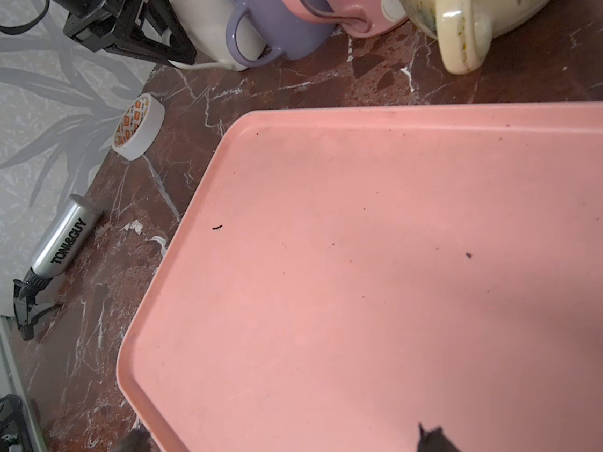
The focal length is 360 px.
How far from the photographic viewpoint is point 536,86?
21.9 cm

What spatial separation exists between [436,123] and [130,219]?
14.78 inches

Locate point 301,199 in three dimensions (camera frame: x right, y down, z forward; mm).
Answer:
(-1, -19, 285)

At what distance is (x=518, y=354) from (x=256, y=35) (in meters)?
0.33

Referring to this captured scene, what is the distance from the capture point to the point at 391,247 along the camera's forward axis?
0.738ft

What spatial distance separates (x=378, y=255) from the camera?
22.7cm

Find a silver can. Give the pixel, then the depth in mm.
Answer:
[65,241], 479 mm

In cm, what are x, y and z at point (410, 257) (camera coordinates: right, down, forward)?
(6.3, 1.8, 21.5)

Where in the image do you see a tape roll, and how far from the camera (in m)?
(138, 130), 0.489 m

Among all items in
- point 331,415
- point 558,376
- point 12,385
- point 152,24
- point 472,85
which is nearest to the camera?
point 558,376

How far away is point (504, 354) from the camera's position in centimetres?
17.0

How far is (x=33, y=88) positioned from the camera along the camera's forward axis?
0.58 m

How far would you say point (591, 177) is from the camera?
0.18m

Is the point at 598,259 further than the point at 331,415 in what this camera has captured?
No

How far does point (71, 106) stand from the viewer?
0.62 metres

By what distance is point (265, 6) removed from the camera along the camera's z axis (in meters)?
0.32

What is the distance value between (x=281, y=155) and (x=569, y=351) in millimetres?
235

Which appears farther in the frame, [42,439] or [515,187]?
[42,439]

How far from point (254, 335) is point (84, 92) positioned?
0.59 metres
